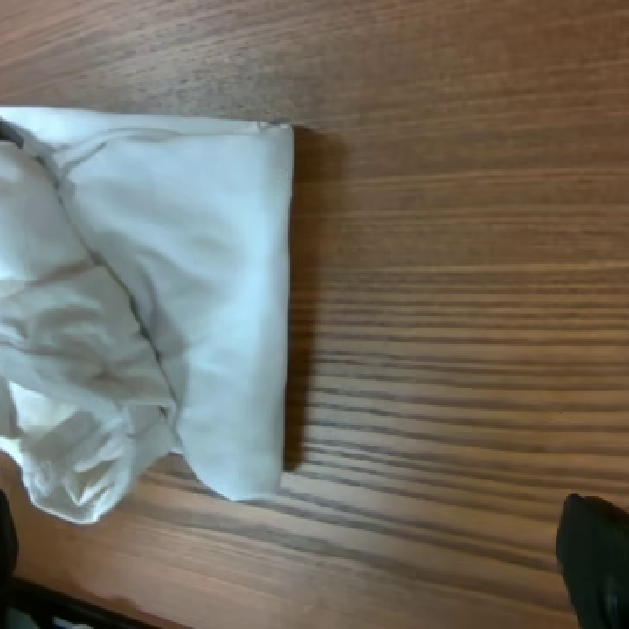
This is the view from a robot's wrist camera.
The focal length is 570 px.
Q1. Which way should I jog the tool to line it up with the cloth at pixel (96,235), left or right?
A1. left

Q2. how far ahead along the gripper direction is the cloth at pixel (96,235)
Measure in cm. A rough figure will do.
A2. around 16 centimeters

